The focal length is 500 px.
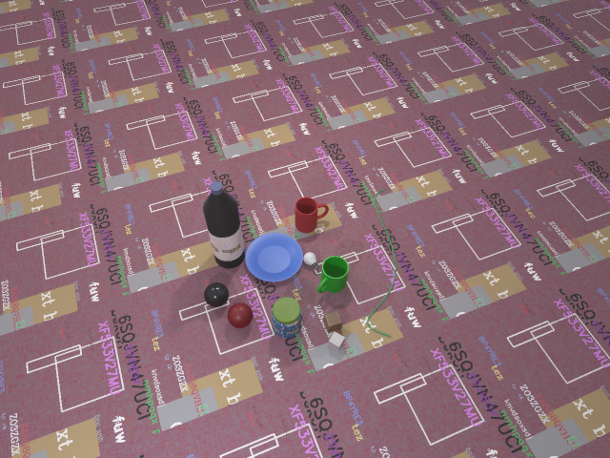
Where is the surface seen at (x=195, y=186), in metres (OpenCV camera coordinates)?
(-0.352, -0.137, 1.629)

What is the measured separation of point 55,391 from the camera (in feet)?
4.061

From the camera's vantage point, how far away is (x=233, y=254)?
4.582ft

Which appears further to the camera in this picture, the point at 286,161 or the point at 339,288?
the point at 286,161

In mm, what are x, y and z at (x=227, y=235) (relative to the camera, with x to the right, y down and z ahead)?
(-203, 16, 1319)

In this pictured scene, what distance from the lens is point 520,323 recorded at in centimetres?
136.1

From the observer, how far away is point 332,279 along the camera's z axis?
1.350 metres

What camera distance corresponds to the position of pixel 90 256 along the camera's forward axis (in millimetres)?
1468

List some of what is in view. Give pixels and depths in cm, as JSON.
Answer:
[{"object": "ball", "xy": [239, 315], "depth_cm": 129.5}, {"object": "bottle", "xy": [224, 227], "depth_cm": 129.0}, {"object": "jar", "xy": [287, 317], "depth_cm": 125.9}, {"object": "mug", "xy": [334, 270], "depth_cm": 144.4}]

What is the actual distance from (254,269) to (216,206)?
266mm

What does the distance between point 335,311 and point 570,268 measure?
27.95 inches

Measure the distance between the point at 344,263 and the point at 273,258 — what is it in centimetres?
21.7

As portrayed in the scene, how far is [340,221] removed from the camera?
1553mm

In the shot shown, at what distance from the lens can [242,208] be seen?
5.179 ft

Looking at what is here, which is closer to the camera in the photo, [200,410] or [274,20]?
[200,410]

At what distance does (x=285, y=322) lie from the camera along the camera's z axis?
1.255 metres

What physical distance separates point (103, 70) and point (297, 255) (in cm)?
115.2

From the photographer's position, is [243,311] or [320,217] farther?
[320,217]
